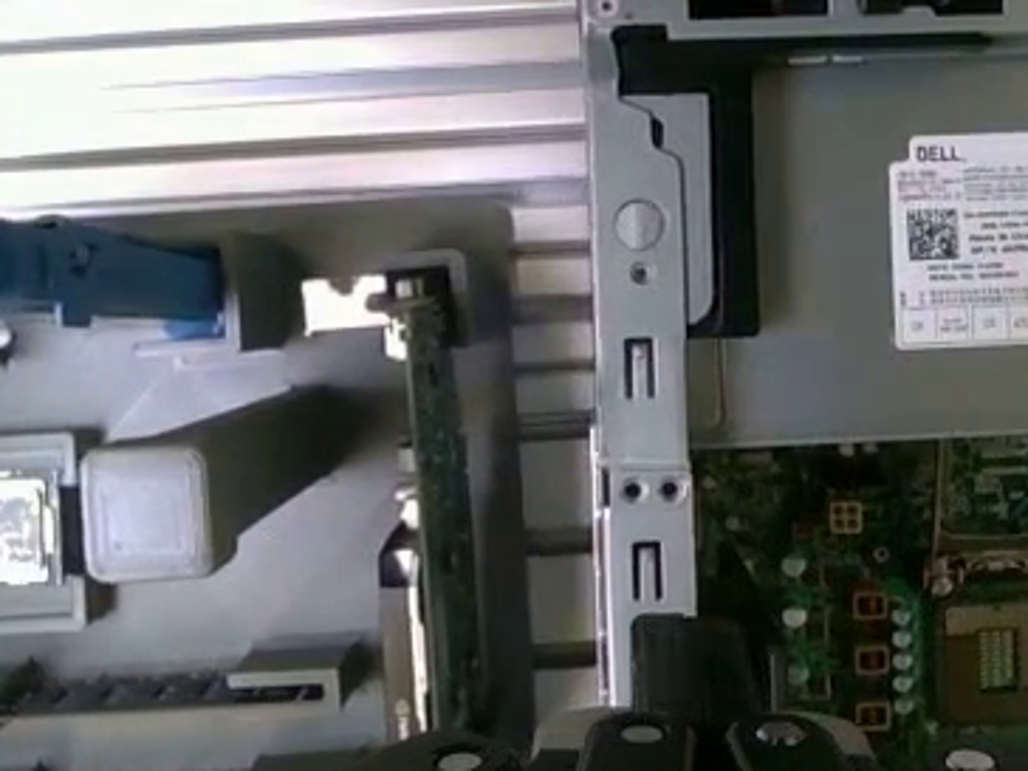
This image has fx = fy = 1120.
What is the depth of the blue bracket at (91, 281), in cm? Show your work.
Physical span ≈ 2.2 cm
Edge pixels: (88, 322), (95, 229)
Span in pixels = √((95 − 88)² + (322 − 229)²) = 93 px
Depth = focal length × physical span / span in pixels = 1120 × 2.2 / 93 = 26.5 cm
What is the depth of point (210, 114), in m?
0.378
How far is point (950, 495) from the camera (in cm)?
36.1
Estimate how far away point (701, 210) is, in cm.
21.0
